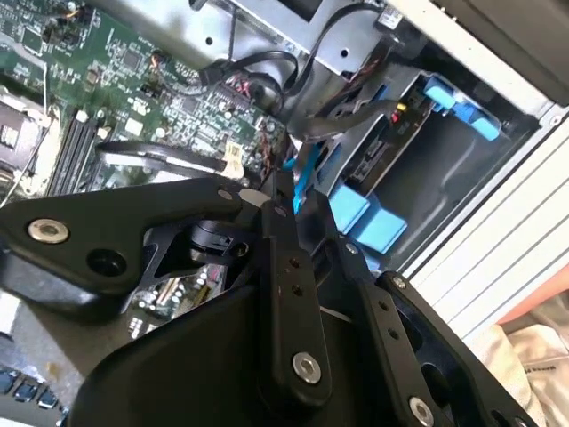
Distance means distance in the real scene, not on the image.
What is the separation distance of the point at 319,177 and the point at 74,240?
0.191 metres

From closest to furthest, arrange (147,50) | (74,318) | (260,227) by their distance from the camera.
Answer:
(74,318), (260,227), (147,50)

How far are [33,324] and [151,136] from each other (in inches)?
11.39

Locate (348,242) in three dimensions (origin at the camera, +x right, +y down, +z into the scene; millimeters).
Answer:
(23, 10, 124)

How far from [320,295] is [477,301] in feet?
1.413

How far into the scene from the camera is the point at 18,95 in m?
0.298

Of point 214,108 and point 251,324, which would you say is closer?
point 251,324

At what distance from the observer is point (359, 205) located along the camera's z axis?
0.211 m

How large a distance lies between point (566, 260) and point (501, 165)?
1.117ft

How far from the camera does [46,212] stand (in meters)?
0.070

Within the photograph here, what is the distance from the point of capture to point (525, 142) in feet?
0.601

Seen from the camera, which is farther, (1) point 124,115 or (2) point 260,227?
(1) point 124,115

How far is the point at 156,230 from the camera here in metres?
0.085

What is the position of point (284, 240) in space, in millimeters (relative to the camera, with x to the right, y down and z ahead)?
(0, 8, 102)

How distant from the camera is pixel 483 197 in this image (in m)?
0.197

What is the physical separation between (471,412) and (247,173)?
0.287m

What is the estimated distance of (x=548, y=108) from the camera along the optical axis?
0.569 feet

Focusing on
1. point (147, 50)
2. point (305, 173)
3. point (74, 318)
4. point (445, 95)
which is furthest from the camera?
point (147, 50)

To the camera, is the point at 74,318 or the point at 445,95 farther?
the point at 445,95

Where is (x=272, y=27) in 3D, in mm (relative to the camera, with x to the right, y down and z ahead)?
(-7, -115, 217)

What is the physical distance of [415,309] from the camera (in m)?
0.105

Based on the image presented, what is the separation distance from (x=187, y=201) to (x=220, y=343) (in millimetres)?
42

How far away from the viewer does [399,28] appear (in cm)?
18.1
